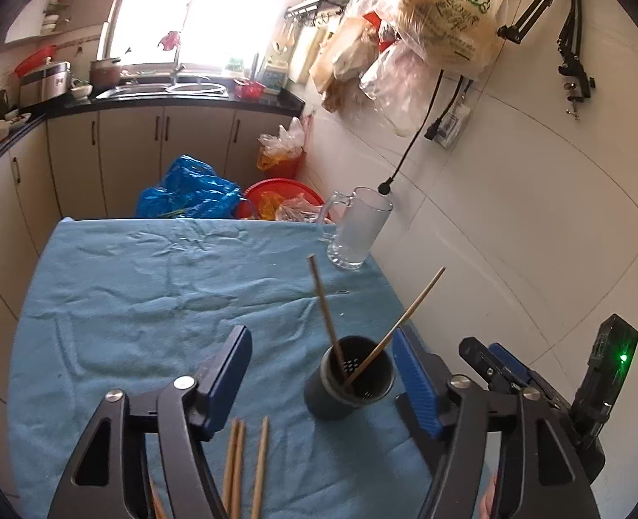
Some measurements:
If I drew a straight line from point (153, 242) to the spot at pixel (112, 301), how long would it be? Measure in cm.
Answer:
14.1 cm.
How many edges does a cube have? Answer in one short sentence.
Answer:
A cube has twelve edges.
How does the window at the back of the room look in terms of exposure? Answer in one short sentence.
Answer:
The window is overexposed and looks almost entirely white.
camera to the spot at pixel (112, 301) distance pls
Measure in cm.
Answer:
29.5 cm.
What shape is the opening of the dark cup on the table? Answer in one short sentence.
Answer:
The cup's opening is round.
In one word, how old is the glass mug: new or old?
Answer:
Unknown
